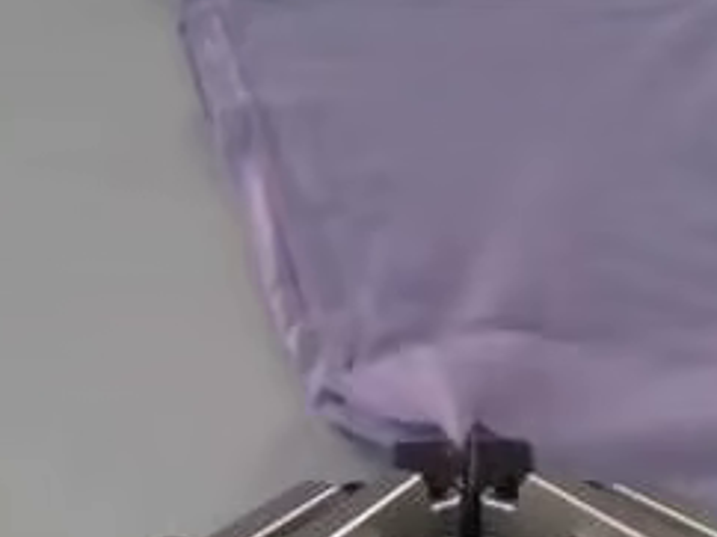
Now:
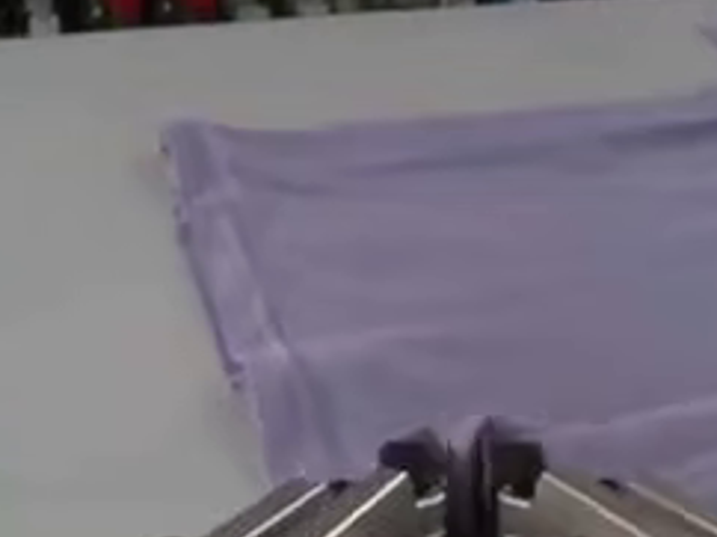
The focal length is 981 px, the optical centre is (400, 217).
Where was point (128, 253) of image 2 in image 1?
[139, 40]
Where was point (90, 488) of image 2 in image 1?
[98, 171]
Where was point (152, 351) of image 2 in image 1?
[150, 98]
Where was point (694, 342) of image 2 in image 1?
[572, 106]
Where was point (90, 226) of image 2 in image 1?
[111, 23]
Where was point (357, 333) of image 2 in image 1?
[306, 92]
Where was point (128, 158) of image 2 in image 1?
out of view
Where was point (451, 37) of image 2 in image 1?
out of view
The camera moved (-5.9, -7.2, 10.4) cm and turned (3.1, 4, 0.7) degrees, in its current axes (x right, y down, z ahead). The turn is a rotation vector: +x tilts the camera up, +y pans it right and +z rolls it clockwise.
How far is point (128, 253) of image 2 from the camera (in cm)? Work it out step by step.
Same point in image 1: (139, 40)
Lens distortion: small
Without the rotation = (139, 40) rotated by (-3.1, -4, -0.7) degrees = (65, 95)
Parallax in y = 95 - 253 = -158 px
Pixels from centre = 95 - 217 = -122 px
Depth = (focal length · move down - pixels from centre · move ahead) / parallax = (981 · (-7.2) - (-122) · 10.4) / (-158) = (-7063.2 - (-1268.8)) / (-158) = -5794.4 / (-158) = 36.7 cm
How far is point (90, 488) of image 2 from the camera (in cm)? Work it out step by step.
Same point in image 1: (98, 171)
Lens distortion: small
Without the rotation = (98, 171) rotated by (-3.1, -4, -0.7) degrees = (21, 228)
Parallax in y = 228 - 488 = -260 px
Pixels from centre = 228 - 217 = 11 px
Depth = (focal length · move down - pixels from centre · move ahead) / parallax = (981 · (-7.2) - 11 · 10.4) / (-260) = (-7063.2 - 114.4) / (-260) = -7177.6 / (-260) = 27.6 cm
